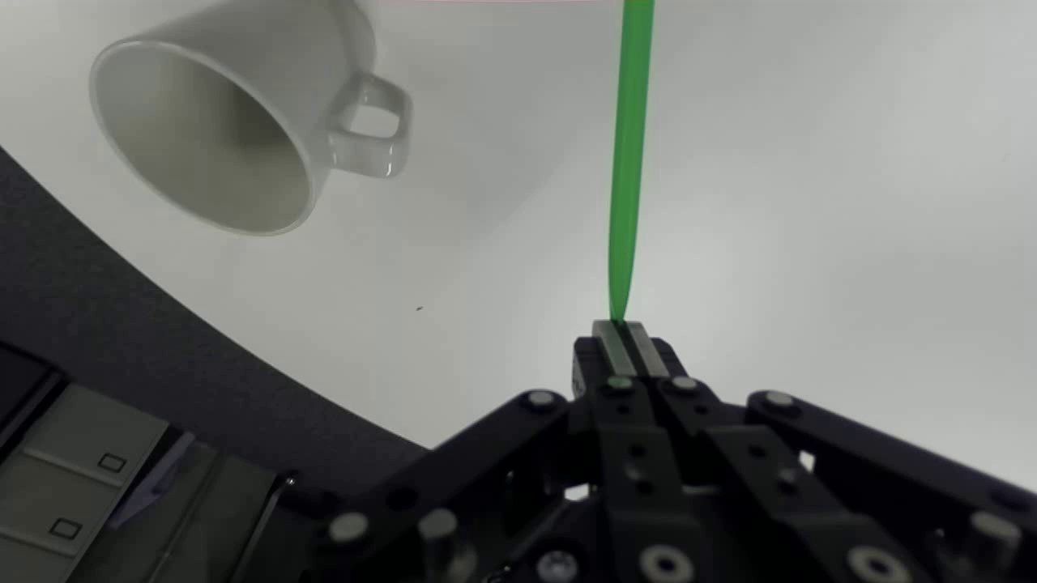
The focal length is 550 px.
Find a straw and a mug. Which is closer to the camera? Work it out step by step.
Straw: pixel (631, 153), depth: about 16.0 cm
Mug: pixel (279, 68), depth: about 20.9 cm
Comparison: 16.0 < 20.9
Closer to the camera: straw
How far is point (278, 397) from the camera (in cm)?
238.5
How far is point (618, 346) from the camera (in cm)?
14.9
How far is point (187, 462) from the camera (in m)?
2.830
